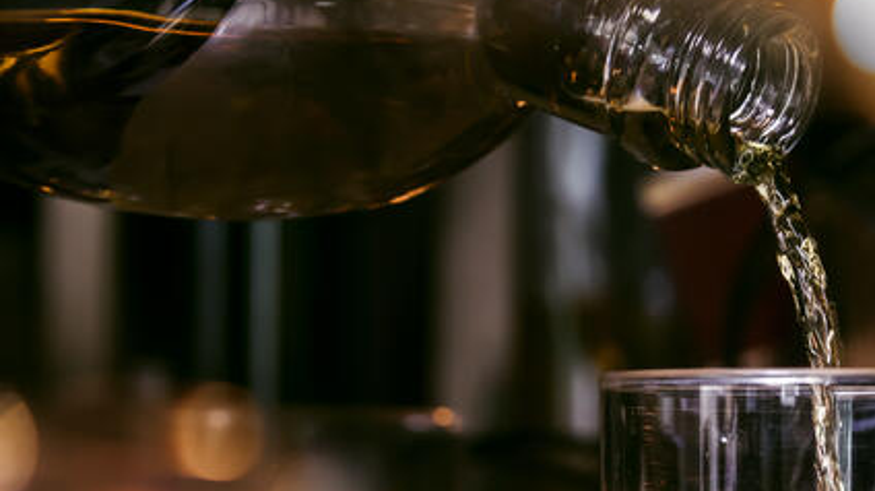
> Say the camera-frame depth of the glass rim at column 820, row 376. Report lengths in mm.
514
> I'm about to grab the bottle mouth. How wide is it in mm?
32
